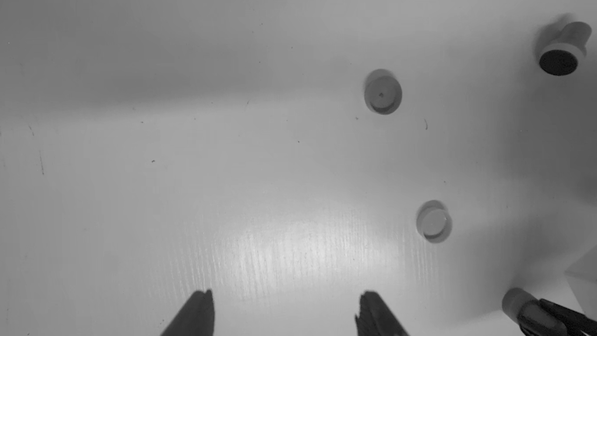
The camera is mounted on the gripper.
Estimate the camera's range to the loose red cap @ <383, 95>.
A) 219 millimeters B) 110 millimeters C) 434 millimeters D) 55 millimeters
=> A
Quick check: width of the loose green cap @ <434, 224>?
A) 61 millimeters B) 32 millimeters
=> B
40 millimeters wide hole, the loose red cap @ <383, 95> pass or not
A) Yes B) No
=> A
